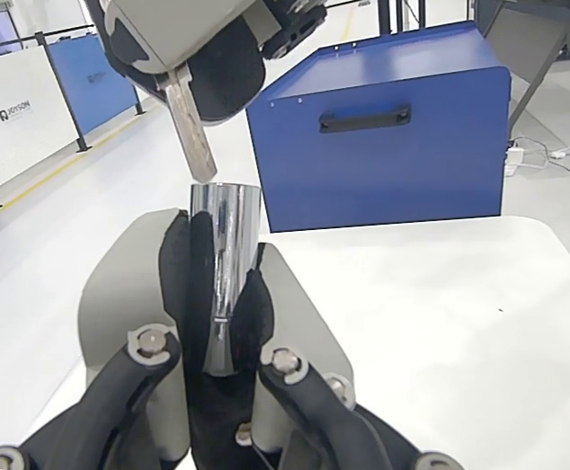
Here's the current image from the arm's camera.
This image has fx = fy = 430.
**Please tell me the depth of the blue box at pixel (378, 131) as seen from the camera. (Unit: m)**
about 0.73 m

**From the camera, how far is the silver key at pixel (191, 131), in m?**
about 0.12 m

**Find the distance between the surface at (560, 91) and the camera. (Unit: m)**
about 3.25 m

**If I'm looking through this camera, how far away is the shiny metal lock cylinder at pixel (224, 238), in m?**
about 0.11 m

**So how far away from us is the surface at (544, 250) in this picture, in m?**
about 0.61 m

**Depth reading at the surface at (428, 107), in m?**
about 0.70 m

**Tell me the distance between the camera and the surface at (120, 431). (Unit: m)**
about 0.07 m

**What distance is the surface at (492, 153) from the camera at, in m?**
about 0.71 m

